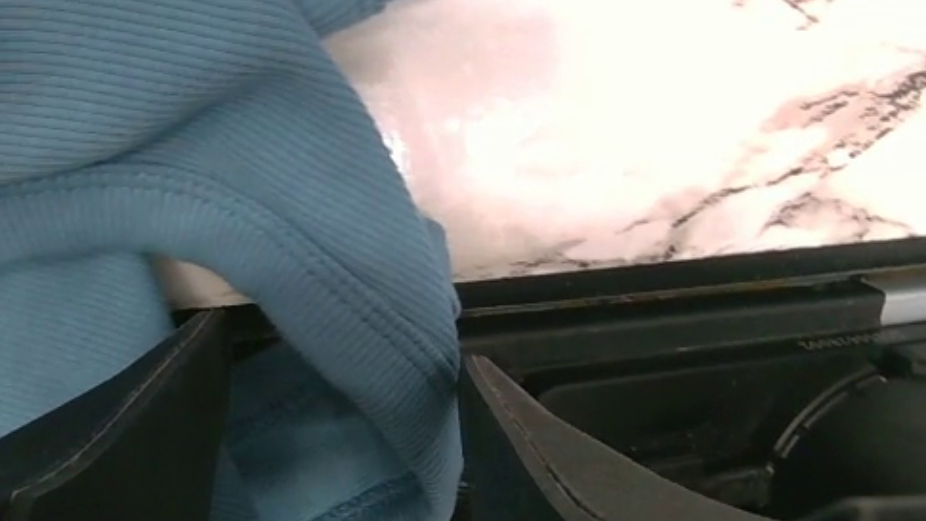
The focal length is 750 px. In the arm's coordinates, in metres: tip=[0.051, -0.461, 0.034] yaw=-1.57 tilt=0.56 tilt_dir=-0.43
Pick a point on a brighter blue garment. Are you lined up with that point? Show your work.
Brighter blue garment: at (42, 65)
Going straight down, the gripper lands at: (335, 378)
Offset right in the picture ≈ -0.045 m
Offset up in the picture ≈ 0.061 m
Picture right, in the arm's axes = (cos(yaw), sin(yaw)) = (cos(-1.57), sin(-1.57)) = (0.001, -1.000)
Picture up, in the arm's axes = (-sin(yaw), cos(yaw)) = (1.000, 0.001)
Move = offset right × picture right + offset up × picture up = -0.045 × (0.001, -1.000) + 0.061 × (1.000, 0.001) = (0.061, 0.045) m
Target = tip + move = (0.051, -0.461) + (0.061, 0.045) = (0.112, -0.416) m
Length of the move = √(0.061² + 0.045²) = 0.076 m
Lined up (within 0.02 m)? 0.076 ≥ 0.02, so no
